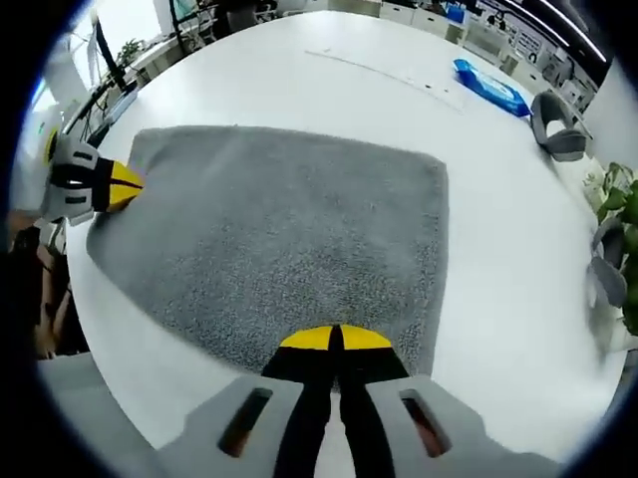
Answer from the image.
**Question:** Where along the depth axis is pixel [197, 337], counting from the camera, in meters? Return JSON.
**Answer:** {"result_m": 0.105}

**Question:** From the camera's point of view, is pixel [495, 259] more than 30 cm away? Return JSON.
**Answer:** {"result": false}

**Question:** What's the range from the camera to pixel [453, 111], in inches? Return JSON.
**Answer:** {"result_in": 8.5}

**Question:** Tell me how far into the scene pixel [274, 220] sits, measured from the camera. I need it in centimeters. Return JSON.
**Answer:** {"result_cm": 14.0}

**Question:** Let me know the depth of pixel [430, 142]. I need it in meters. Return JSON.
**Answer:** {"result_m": 0.186}

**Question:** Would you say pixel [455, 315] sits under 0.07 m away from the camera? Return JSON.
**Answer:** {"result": false}

